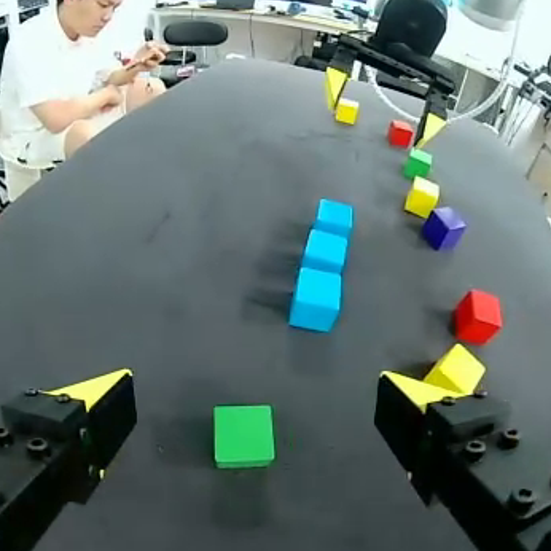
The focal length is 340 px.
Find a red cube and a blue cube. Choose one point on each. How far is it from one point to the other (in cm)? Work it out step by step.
Red cube: at (478, 314), depth ≈ 21.6 cm
Blue cube: at (319, 287), depth ≈ 22.5 cm
Difference in the image plane ≈ 13.2 cm
Depth difference = 22.5 − 21.6 = 0.9 cm
Total distance = √(difference in the image plane² + depth difference²) = √(13.2² + 0.9²) = 13.2 cm
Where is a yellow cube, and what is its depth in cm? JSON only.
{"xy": [459, 370], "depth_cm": 18.2}
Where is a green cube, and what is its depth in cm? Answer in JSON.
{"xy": [244, 429], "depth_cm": 15.7}
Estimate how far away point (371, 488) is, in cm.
15.7
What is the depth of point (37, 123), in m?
0.866
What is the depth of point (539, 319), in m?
0.251
